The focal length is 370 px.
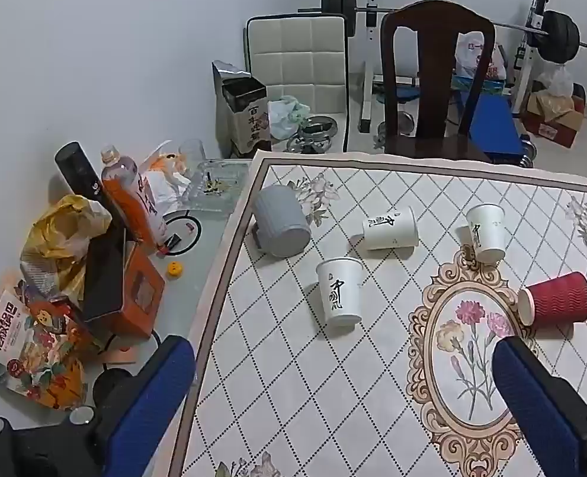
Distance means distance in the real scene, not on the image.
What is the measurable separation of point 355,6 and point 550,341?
1.925 metres

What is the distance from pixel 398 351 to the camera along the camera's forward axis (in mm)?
507

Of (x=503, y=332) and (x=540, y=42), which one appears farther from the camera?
(x=540, y=42)

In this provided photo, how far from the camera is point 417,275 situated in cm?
58.3

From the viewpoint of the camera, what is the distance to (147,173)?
28.20 inches

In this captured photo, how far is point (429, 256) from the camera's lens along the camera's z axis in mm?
603

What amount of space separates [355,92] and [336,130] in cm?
115.6

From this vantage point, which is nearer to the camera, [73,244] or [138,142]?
[73,244]

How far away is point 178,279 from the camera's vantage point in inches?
25.38

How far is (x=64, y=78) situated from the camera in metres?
0.519

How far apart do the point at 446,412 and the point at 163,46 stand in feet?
3.254

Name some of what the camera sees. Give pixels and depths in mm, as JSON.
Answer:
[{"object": "grey ribbed plastic cup", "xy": [279, 221], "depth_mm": 603}, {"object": "tabletop", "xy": [315, 423], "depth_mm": 457}]

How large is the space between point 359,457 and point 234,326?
0.277 metres

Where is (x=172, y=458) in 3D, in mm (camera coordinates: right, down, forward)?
(-185, 316, 438)

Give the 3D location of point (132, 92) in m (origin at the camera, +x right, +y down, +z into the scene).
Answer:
(-0.378, -0.326, 0.728)

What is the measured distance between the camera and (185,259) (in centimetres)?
67.1

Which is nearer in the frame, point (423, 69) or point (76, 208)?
point (76, 208)

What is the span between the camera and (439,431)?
1.376ft
